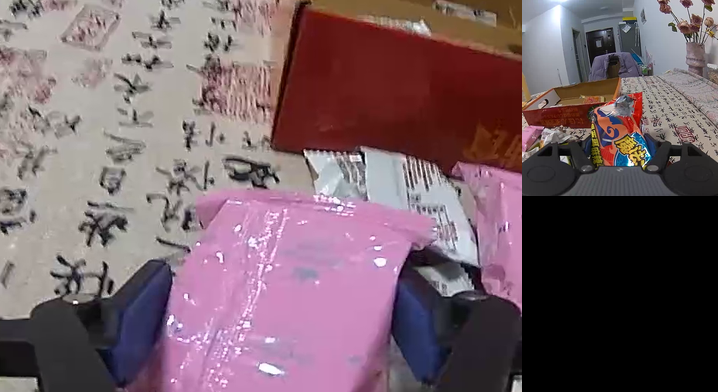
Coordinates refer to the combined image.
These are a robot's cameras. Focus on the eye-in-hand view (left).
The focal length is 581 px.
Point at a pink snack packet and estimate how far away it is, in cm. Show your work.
Location: (291, 312)
Edges: (169, 296), (389, 342)
Size in pixels = √((389 - 169)² + (342 - 296)²) = 225 px
Real size ≈ 5.1 cm
Distance from the camera = focal length · real size / size in pixels = 581 · 5.1 / 225 = 13.2 cm
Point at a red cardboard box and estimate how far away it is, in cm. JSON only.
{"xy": [507, 95], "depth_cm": 23.4}
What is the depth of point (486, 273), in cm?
18.1
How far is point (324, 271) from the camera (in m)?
0.13
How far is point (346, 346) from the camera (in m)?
0.12
